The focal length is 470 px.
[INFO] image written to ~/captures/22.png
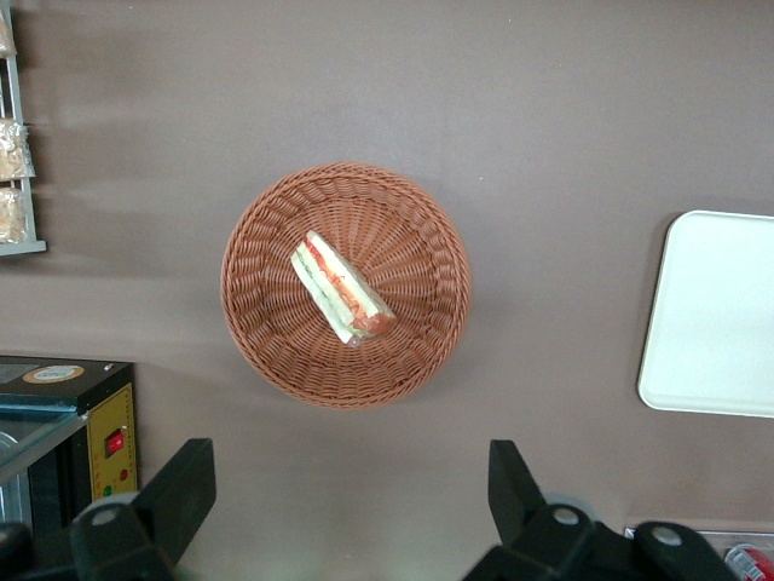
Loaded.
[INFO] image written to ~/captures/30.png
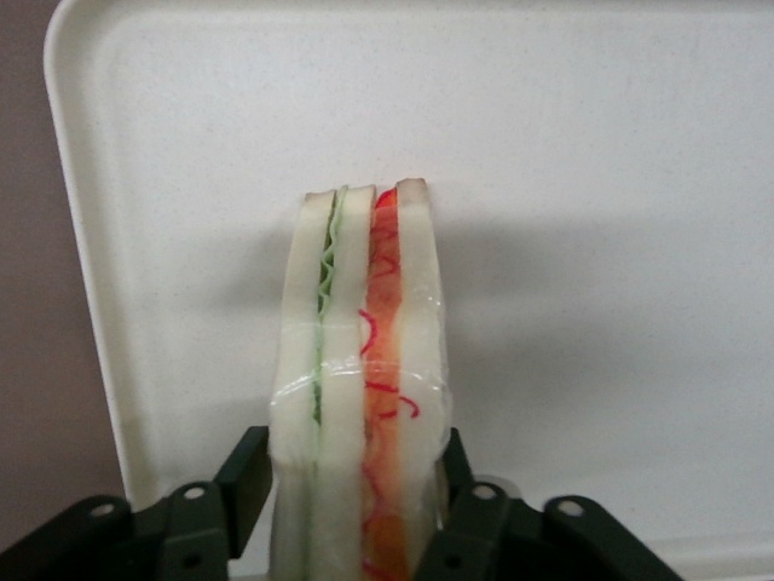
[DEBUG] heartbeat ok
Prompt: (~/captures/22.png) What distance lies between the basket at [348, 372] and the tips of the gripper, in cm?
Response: about 44.4 centimetres

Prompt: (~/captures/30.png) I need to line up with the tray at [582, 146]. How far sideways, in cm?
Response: 8.7 centimetres to the right

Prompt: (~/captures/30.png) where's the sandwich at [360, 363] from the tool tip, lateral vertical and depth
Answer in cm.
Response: 0.4 centimetres to the right, then 4.2 centimetres up, then 3.6 centimetres back

